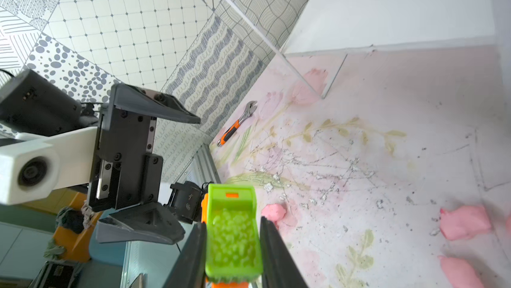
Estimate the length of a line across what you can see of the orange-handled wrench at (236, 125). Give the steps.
Actual size ≈ 19.3 cm
Edge pixels: (221, 145), (255, 101)
Apparent size = sqrt((255 - 221)^2 + (145 - 101)^2) = 56 px
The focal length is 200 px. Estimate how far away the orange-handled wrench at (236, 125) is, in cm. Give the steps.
Distance = focal length * actual size / apparent size = 200 * 19.3 / 56 = 68.9 cm
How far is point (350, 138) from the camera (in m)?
0.393
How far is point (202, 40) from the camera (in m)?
0.690
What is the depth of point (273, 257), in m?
0.071
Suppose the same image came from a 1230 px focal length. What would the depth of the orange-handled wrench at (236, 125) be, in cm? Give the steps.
Distance = focal length * actual size / apparent size = 1230 * 19.3 / 56 = 423.9 cm
